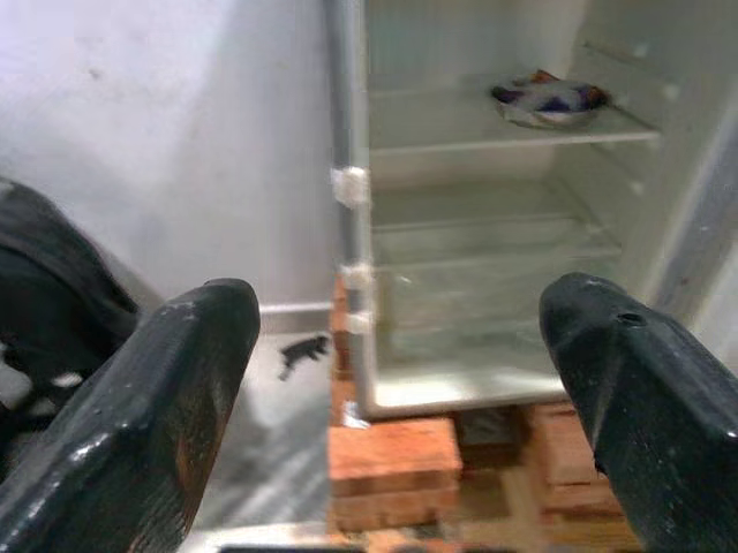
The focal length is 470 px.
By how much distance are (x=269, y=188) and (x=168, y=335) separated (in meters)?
0.935

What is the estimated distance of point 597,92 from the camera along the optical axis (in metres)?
0.619

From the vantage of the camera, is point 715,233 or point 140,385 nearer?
point 140,385

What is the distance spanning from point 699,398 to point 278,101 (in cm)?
90.1

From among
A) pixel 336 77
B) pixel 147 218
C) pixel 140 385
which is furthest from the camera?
pixel 147 218

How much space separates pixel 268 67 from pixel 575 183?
578mm

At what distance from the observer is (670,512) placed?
6.5 centimetres

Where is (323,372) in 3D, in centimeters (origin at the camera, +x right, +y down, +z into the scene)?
(-11.4, 21.9, 110.1)

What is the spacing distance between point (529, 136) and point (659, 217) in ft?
0.651

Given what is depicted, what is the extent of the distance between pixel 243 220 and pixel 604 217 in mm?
697

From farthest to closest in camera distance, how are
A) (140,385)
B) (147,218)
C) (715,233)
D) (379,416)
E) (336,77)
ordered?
(147,218)
(379,416)
(715,233)
(336,77)
(140,385)

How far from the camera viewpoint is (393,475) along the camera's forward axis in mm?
713

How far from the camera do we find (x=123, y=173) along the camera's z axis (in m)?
0.922

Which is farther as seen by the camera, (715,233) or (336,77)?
(715,233)

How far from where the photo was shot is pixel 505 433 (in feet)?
3.100

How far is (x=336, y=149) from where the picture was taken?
0.473 meters

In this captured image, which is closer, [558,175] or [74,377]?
[74,377]

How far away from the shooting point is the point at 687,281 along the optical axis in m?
0.571

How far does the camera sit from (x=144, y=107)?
854 mm

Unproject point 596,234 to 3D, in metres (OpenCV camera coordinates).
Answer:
(0.355, -0.072, 0.736)

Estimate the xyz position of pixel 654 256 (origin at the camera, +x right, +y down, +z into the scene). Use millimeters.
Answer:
(369, -31, 608)

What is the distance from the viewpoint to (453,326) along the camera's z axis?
782 millimetres

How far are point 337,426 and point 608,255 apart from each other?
50.0cm
